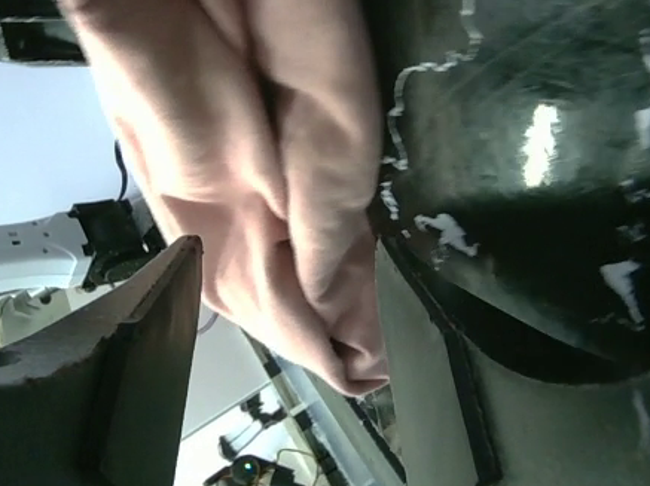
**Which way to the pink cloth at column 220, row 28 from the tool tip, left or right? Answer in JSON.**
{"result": "left"}

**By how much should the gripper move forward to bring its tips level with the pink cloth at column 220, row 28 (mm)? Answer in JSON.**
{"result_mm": 19}

